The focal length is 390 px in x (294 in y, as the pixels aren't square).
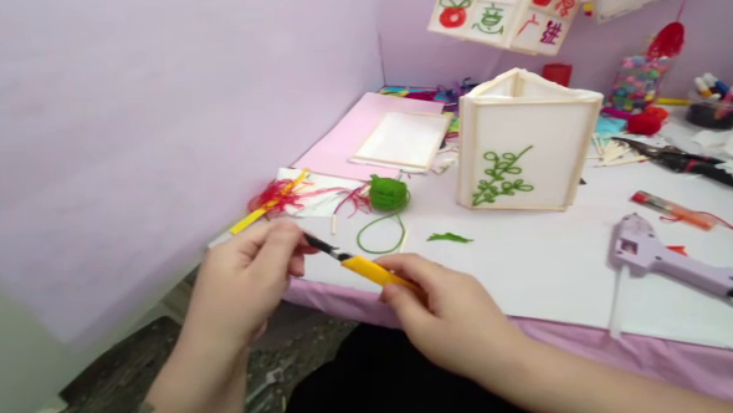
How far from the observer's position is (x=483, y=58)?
28.07 inches

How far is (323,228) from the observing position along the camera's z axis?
49.5 centimetres

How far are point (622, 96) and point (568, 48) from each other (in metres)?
0.159

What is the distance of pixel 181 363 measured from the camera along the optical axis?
29.2 cm

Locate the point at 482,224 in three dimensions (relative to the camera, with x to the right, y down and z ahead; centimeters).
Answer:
(13.6, 2.7, 46.4)

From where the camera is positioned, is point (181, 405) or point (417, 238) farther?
point (417, 238)

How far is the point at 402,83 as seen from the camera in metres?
0.845

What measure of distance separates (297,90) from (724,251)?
56.8 centimetres

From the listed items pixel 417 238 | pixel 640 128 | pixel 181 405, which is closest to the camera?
pixel 181 405

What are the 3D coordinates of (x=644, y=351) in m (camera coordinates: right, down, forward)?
(0.224, 0.151, 0.336)

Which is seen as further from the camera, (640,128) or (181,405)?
(640,128)

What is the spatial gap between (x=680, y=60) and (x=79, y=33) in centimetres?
83.2

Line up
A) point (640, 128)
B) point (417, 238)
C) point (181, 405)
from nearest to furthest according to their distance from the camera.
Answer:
point (181, 405)
point (417, 238)
point (640, 128)

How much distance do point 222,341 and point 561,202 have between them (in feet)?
1.241

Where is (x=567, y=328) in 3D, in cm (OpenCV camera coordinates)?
(17.1, 13.3, 35.5)

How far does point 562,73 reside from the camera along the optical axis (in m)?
0.651

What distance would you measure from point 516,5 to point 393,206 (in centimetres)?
38.7

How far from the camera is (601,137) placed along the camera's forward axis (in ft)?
1.925

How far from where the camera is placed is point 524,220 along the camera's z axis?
461mm

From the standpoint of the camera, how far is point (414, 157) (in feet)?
1.892

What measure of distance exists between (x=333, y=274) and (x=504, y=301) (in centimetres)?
17.3

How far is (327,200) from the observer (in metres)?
0.529
